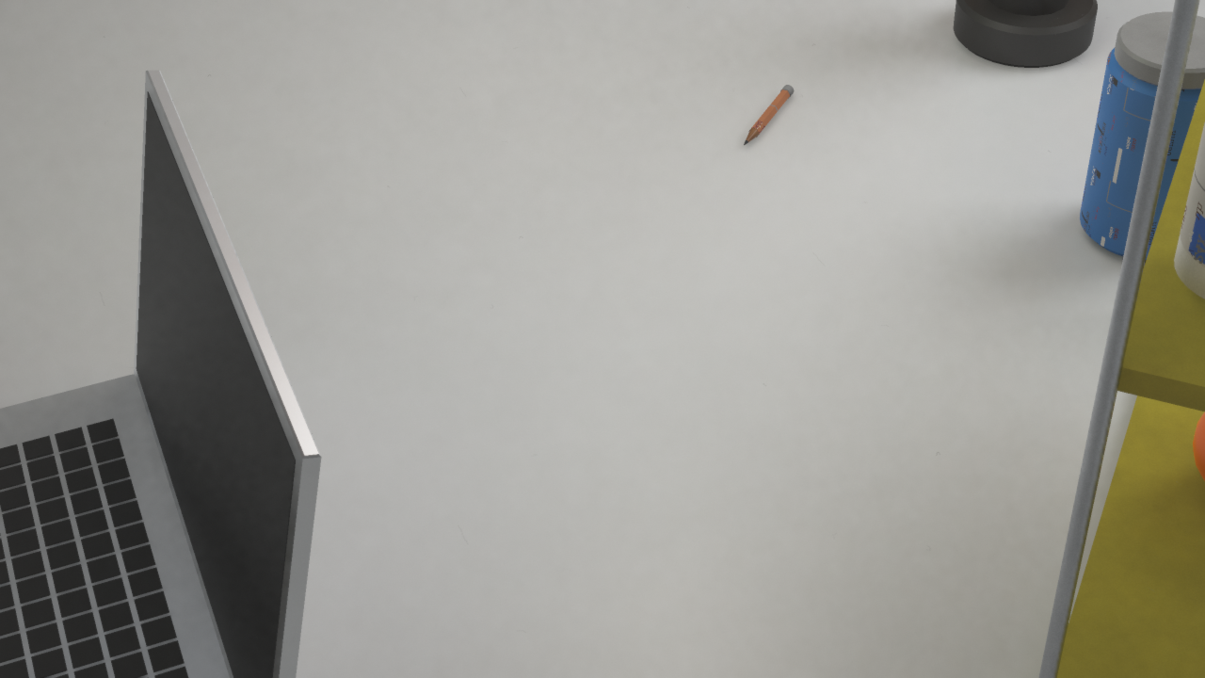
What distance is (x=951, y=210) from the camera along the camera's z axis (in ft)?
4.08

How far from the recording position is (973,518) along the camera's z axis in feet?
3.31

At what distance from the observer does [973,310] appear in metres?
1.16

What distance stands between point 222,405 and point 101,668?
16.2 cm

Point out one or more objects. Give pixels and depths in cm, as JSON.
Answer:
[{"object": "pencil", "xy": [769, 113], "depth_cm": 133.0}]

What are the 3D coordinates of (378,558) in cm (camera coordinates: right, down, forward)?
(-12.5, 12.3, 99.5)

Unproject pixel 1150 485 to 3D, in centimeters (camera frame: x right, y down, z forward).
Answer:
(31.0, 8.3, 100.9)

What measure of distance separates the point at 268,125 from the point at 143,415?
1.124 ft

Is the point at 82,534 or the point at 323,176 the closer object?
the point at 82,534

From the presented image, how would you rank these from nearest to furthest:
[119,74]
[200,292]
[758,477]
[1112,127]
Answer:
[200,292] → [758,477] → [1112,127] → [119,74]

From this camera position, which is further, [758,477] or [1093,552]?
[758,477]

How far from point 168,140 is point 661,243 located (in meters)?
0.39

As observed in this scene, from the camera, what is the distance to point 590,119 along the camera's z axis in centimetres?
134.4

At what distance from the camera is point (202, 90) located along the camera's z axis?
138.9cm

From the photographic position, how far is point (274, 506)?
0.79 metres

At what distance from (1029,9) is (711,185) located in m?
0.31

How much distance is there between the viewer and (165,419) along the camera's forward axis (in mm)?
1020

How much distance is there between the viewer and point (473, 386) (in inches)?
43.62
